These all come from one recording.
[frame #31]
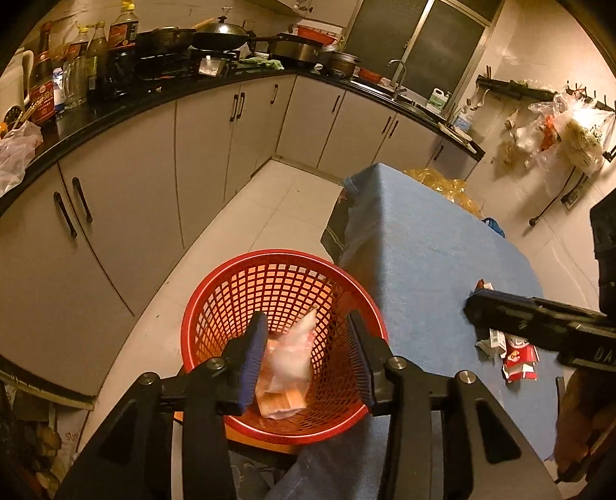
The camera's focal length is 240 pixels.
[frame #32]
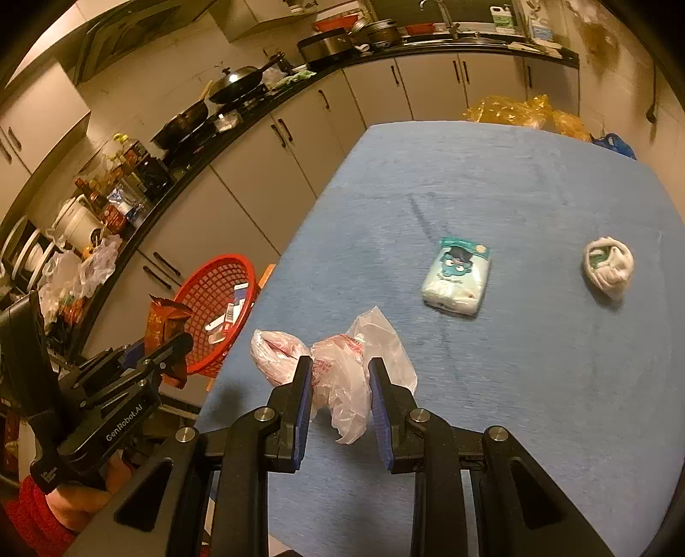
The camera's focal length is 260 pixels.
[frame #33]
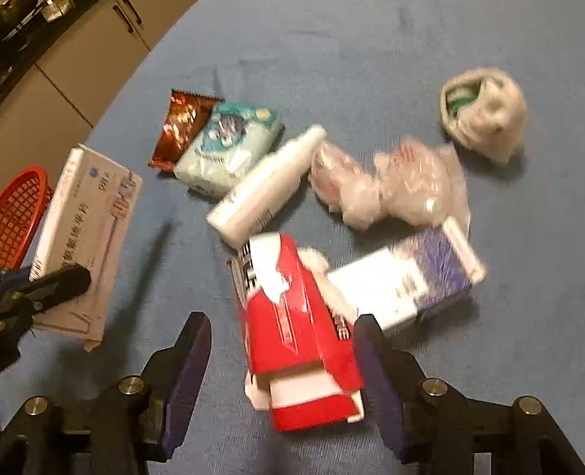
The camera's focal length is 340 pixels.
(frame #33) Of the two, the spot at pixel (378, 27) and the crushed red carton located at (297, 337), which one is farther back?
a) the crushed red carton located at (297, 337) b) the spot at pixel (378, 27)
b
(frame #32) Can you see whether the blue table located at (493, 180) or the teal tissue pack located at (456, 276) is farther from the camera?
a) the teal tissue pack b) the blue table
b
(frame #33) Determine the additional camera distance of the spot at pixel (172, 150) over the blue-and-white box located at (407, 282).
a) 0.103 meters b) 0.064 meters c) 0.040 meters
a
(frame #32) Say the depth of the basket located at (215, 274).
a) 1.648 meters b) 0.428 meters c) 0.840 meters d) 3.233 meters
b
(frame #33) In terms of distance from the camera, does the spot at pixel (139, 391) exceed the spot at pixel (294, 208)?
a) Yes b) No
b
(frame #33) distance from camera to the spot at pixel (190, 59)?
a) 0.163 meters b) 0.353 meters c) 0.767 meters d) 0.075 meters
b
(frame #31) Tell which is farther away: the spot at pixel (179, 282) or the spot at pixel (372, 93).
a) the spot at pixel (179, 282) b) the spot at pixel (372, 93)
b
